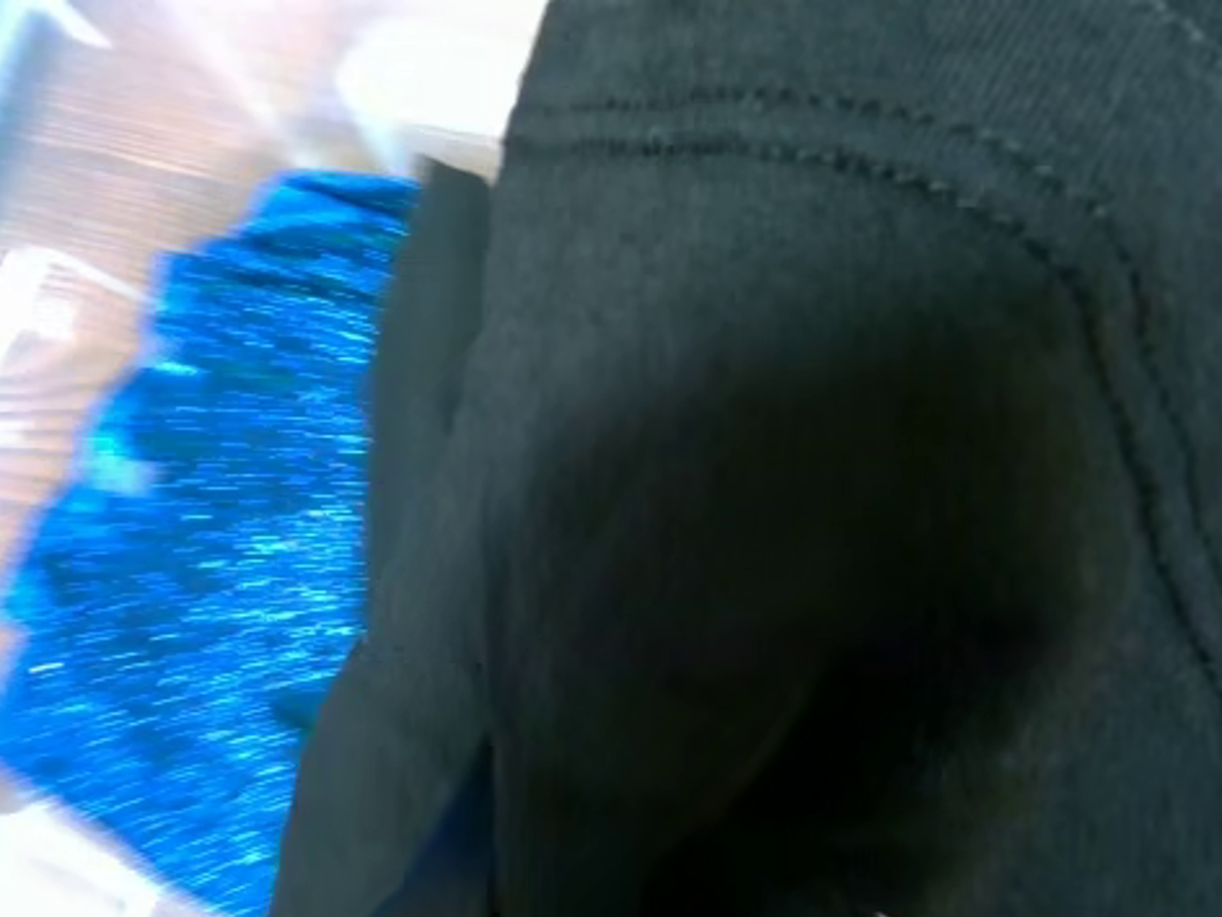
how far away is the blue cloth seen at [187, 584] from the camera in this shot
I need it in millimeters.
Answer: 257 millimeters.
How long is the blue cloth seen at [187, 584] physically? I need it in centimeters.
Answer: 23.8 centimeters.
